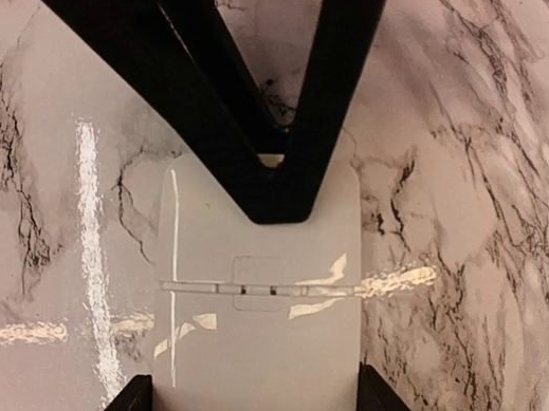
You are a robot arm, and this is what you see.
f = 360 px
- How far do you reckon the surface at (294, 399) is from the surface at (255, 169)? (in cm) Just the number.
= 5.9
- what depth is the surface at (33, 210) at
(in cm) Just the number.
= 10.9
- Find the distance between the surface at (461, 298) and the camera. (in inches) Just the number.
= 4.3
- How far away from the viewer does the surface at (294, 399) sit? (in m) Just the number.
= 0.084
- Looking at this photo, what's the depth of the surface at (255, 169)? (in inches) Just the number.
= 3.2
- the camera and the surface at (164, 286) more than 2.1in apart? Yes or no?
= yes
